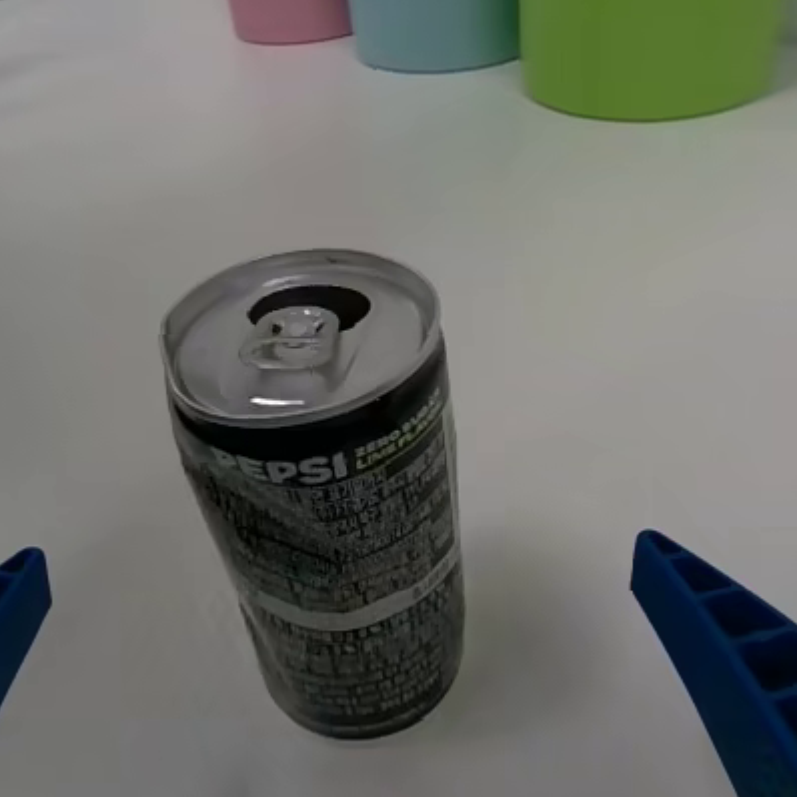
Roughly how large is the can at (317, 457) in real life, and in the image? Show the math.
Actual size ≈ 11.2 cm
Opposite edges: (290, 253), (356, 737)
Size in the image = sqrt((356 - 290)^2 + (737 - 253)^2) = 488 px
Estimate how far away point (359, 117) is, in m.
0.51
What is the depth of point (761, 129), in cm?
42.3
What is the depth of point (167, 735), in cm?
19.0
